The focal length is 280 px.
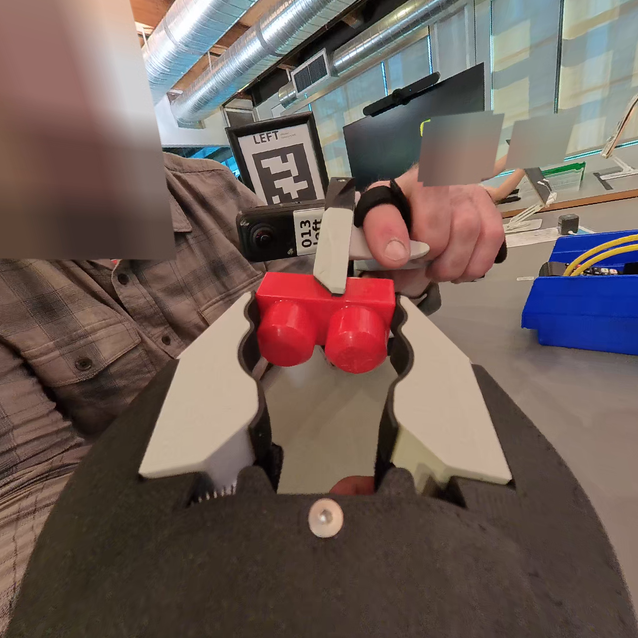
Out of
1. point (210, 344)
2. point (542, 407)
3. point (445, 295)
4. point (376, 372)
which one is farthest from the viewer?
point (445, 295)

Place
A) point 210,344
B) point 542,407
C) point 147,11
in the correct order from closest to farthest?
point 210,344, point 542,407, point 147,11

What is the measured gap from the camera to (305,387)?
43.2 cm

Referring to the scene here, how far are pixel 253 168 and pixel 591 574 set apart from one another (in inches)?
35.06

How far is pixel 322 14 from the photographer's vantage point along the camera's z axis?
2946 mm

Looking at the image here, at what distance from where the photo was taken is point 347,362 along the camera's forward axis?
12.3 cm

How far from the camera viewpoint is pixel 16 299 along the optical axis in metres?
0.273

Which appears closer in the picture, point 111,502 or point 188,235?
point 111,502

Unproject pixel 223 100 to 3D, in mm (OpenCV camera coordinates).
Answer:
(-1385, -3198, 4232)

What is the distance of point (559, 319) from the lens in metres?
0.351

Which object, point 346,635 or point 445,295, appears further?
point 445,295

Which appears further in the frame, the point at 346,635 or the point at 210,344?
the point at 210,344

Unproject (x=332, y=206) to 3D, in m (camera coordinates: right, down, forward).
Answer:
(0.007, -0.058, 0.148)

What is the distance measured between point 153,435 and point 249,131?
87.1 centimetres

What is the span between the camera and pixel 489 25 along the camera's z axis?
11.874 ft

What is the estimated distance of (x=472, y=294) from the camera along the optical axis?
1.971ft

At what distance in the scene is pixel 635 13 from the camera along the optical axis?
295.7 centimetres

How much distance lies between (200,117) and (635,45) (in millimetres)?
5506

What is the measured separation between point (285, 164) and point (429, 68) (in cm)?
491.7

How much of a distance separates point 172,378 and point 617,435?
35.4 cm

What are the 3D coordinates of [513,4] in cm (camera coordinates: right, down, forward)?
(235.8, -381.0, 344.2)

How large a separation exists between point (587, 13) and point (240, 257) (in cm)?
528.8

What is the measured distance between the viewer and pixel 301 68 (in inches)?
169.80
